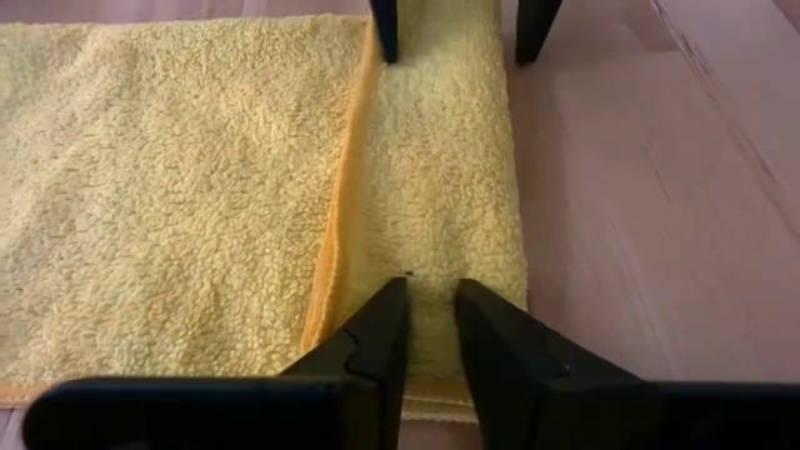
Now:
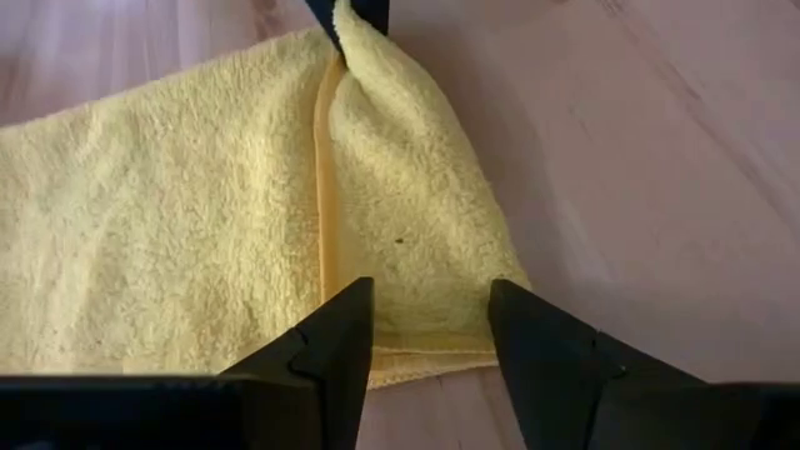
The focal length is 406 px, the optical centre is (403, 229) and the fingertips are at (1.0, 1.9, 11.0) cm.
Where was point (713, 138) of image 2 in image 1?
[780, 208]
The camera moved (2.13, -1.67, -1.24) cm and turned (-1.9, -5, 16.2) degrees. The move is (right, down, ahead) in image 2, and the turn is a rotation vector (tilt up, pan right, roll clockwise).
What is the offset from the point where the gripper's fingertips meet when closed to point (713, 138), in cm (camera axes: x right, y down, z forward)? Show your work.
Same point in image 1: (780, 208)
Lens distortion: small
Without the rotation = (780, 208) rotated by (1.9, 5, -16.2) degrees = (829, 72)
Shift in x = 829 − 713 = 116 px
Pixels from centre = 829 − 403 = 426 px
Depth = (focal length × move right − pixels from centre × move ahead) ÷ shift = (406 × 2.13 − 426 × (-1.24)) ÷ 116 = (864.78 − (-528.24)) ÷ 116 = 1393.02 ÷ 116 = 12.0 cm
Right of the camera = (x − centre x) × depth ÷ focal length = (713 − 403) × 12.0 ÷ 406 = 9.2 cm
Down from the camera = (y − centre y) × depth ÷ focal length = (138 − 229) × 12.0 ÷ 406 = -2.7 cm
From the fingertips = (right, down, depth) − fingertips = (9.2, -2.7, 12.0) − (1.0, 1.9, 11.0) = (8.2, -4.6, 1.0) cm
Would closing now pinch that exact spot? no
